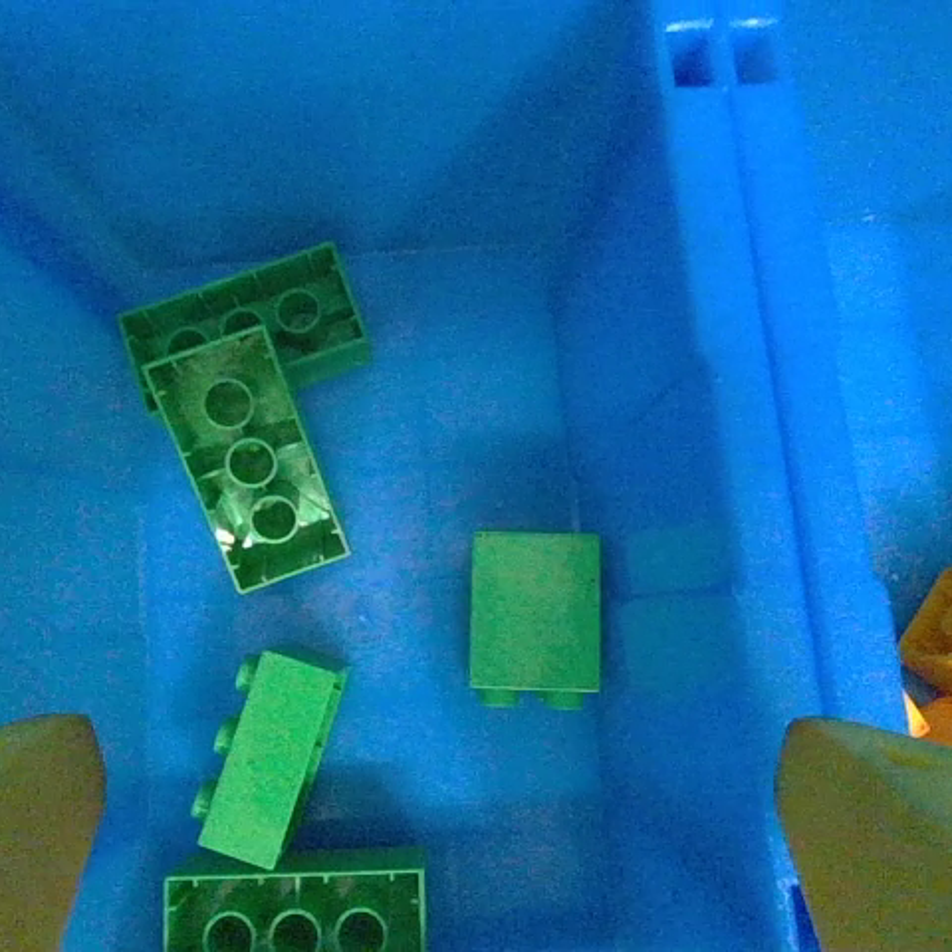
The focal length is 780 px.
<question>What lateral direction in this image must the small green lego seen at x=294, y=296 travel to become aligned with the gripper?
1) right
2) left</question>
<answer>1</answer>
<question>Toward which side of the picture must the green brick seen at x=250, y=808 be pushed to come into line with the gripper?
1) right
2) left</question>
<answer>1</answer>
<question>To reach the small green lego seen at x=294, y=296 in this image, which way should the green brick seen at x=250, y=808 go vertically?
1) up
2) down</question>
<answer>1</answer>
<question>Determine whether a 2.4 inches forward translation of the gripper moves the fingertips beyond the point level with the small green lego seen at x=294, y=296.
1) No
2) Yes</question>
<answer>1</answer>
